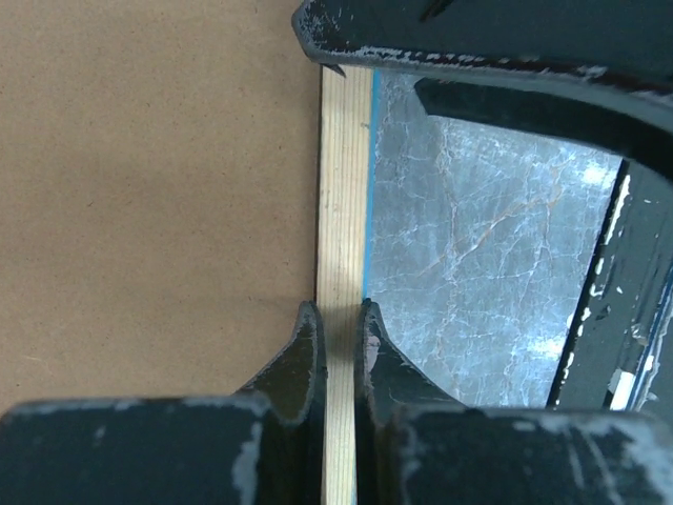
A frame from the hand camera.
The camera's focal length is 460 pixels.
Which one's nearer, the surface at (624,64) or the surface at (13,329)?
The surface at (624,64).
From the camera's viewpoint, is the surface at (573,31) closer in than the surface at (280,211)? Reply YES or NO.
YES.
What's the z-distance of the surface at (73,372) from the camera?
7.7 inches.
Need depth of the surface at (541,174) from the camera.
11.0 inches.
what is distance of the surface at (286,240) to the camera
6.8 inches.
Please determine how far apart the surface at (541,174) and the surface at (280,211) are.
7.4 inches.
